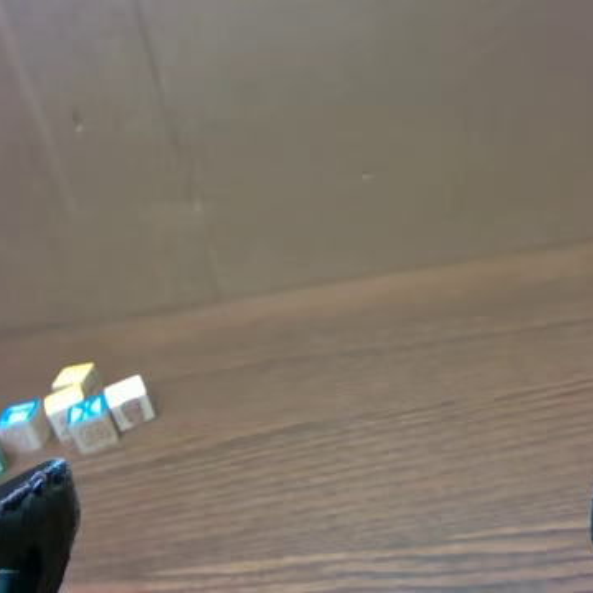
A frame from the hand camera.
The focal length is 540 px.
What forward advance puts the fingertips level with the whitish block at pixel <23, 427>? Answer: Looks like 10.7 in.
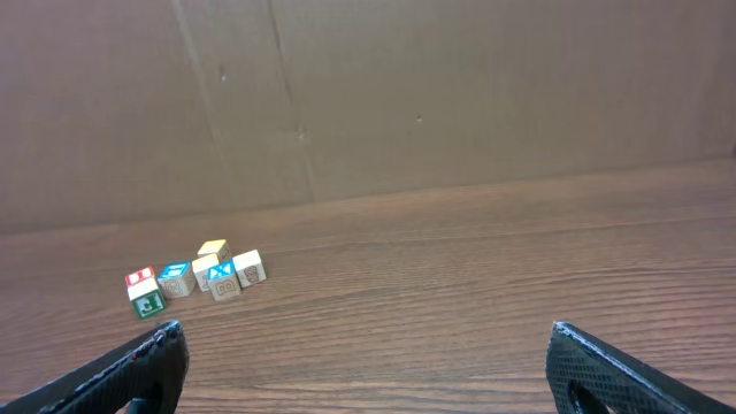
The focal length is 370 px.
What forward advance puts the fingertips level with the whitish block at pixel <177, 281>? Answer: Looks like 11.4 in.
